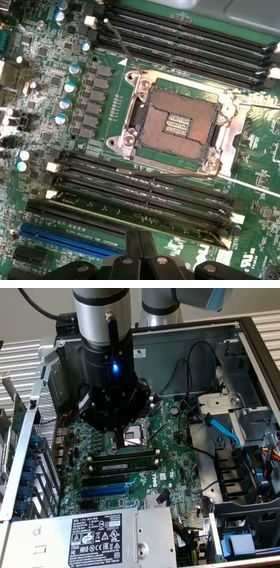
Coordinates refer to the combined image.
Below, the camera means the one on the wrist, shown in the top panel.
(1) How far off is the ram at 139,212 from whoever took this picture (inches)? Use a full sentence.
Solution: Looking through the camera, the ram at 139,212 is about 8.9 in away.
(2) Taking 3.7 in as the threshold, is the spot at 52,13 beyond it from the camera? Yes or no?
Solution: Yes
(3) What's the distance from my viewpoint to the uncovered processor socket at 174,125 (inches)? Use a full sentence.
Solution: From the lens, the uncovered processor socket at 174,125 is about 8.9 in away.
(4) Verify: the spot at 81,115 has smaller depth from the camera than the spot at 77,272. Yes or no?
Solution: No
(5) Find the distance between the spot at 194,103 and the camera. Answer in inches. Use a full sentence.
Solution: The estimated depth of the spot at 194,103 from the camera is 8.9 in.
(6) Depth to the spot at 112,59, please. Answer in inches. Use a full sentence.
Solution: The estimated depth of the spot at 112,59 from the camera is 8.7 in.
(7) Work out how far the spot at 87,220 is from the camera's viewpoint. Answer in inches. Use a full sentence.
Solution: The distance between the camera and the spot at 87,220 comes out to 8.5 in.
